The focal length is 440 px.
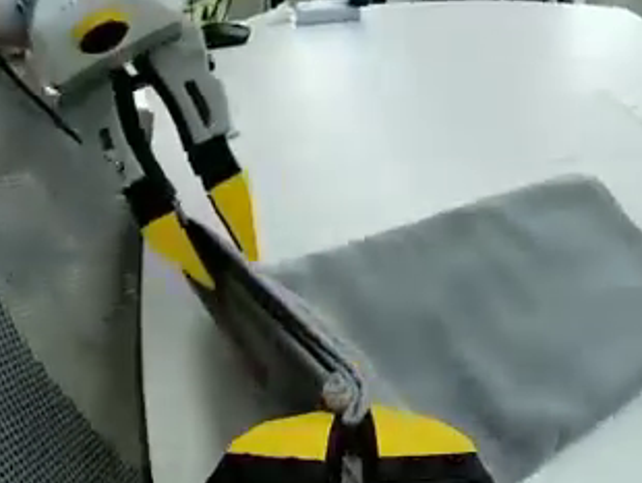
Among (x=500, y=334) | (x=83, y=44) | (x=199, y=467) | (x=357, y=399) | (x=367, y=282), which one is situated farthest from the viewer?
(x=367, y=282)

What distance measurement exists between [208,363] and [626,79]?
0.671 metres

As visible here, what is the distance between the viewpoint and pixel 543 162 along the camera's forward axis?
0.366 meters

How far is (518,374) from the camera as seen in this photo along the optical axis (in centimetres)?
22.0

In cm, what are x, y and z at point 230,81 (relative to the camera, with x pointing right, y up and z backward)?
(-11.7, 20.3, -52.8)

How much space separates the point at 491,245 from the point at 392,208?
3.25 inches

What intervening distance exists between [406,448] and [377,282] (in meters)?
0.194

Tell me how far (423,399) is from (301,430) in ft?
0.459

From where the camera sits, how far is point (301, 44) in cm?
61.8

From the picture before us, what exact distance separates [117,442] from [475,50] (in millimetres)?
641

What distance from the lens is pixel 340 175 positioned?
14.55 inches

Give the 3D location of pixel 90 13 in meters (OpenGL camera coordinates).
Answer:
(-0.094, 0.089, -0.140)

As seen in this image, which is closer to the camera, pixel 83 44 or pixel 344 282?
pixel 83 44

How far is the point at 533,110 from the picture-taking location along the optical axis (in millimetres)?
439

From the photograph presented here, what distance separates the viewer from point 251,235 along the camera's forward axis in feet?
0.737

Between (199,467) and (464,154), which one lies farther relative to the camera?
(464,154)

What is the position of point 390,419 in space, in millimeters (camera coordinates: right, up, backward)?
(17, -45, -104)

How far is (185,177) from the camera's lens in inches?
15.08

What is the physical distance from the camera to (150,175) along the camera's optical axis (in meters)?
0.210

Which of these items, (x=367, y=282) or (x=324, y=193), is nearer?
(x=367, y=282)

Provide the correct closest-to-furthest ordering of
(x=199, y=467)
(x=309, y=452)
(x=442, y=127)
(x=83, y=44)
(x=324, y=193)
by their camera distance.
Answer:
(x=309, y=452)
(x=83, y=44)
(x=199, y=467)
(x=324, y=193)
(x=442, y=127)

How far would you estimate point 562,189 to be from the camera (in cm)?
32.3

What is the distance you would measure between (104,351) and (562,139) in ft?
1.464
